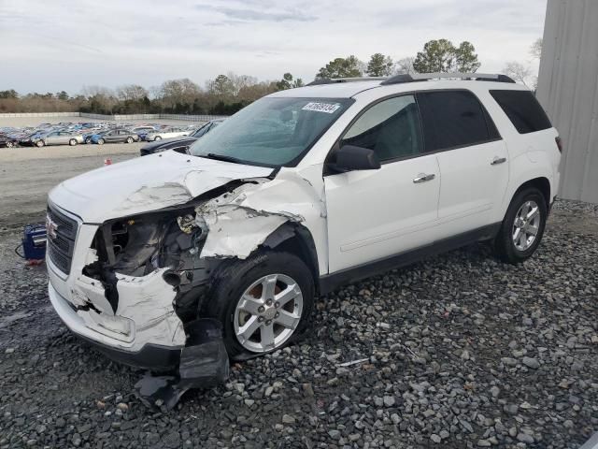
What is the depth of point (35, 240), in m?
5.336
